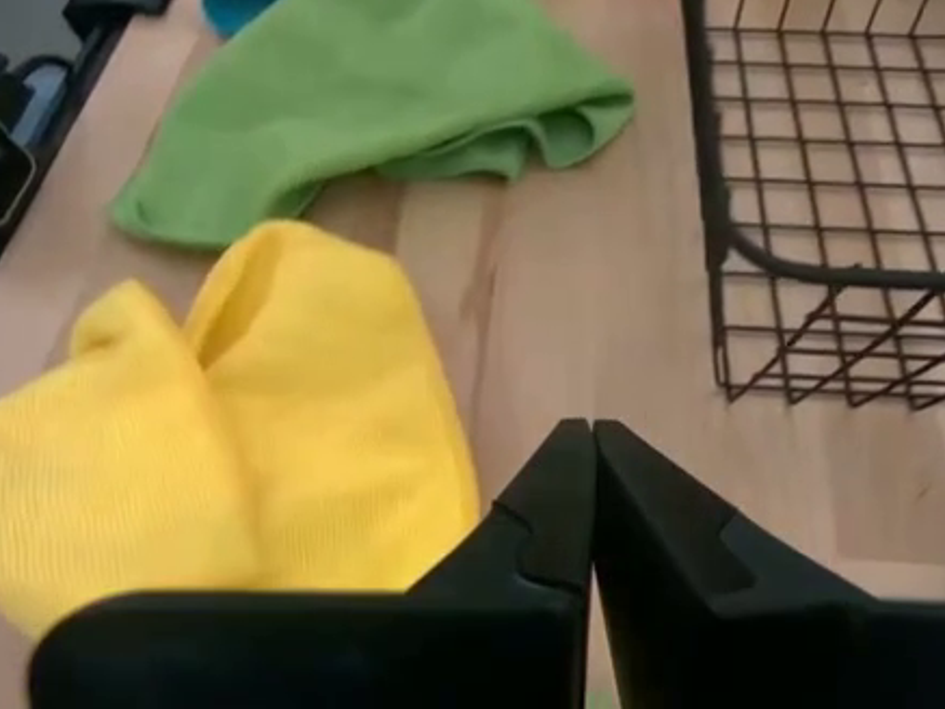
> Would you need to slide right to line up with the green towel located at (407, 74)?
Nope
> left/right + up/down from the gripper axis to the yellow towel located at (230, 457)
Left by 11.0 cm, down by 6.8 cm
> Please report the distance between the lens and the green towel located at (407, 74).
Approximately 33.6 cm
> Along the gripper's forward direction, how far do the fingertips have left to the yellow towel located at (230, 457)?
Approximately 10.6 cm
